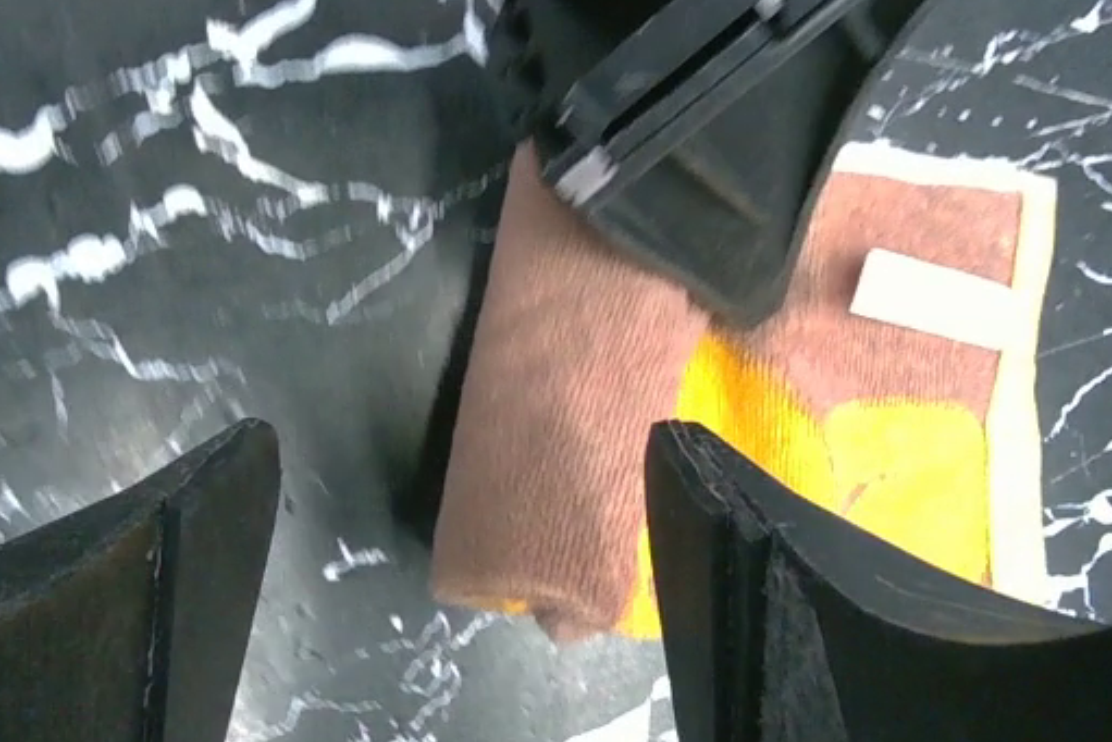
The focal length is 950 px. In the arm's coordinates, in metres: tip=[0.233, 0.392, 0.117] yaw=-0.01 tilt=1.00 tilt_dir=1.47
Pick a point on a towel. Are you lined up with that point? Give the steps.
Towel: at (873, 407)
Spot straight below the gripper: (423, 438)
Offset right in the image ≈ 0.117 m
Offset up in the image ≈ 0.007 m
Image right, in the arm's axes = (cos(yaw), sin(yaw)) = (cos(-0.01), sin(-0.01)) = (1.000, -0.010)
Image up, in the arm's axes = (-sin(yaw), cos(yaw)) = (0.010, 1.000)
Move = offset right × image right + offset up × image up = 0.117 × (1.000, -0.010) + 0.007 × (0.010, 1.000) = (0.117, 0.006) m
Target = tip + move = (0.233, 0.392) + (0.117, 0.006) = (0.350, 0.398) m
Distance to move = √(0.117² + 0.006²) = 0.117 m
Lined up (within 0.02 m)? 0.117 ≥ 0.02, so no
